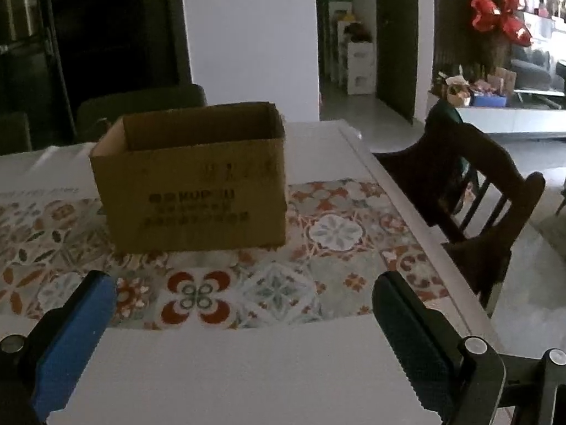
What's the depth to the brown cardboard box? Answer: Approx. 38.1 cm.
Set the gripper width for the brown cardboard box: how wide is it? Answer: Approx. 22.2 cm.
